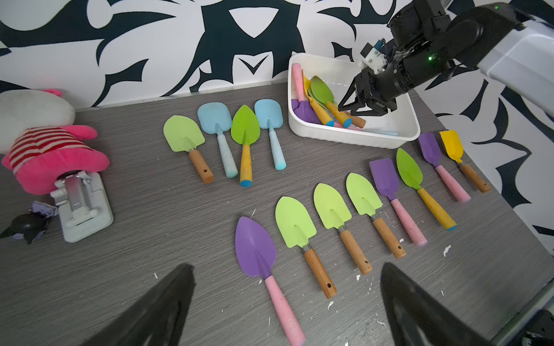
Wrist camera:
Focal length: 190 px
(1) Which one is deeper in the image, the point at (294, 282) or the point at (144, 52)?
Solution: point at (144, 52)
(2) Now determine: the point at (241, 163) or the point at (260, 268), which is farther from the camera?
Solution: point at (241, 163)
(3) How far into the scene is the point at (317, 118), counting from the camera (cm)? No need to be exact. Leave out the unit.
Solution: 52
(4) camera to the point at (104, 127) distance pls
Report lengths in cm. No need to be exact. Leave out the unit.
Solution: 42
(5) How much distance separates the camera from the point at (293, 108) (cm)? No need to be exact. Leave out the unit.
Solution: 51
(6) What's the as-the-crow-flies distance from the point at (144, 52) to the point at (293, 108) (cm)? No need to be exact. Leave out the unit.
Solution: 35
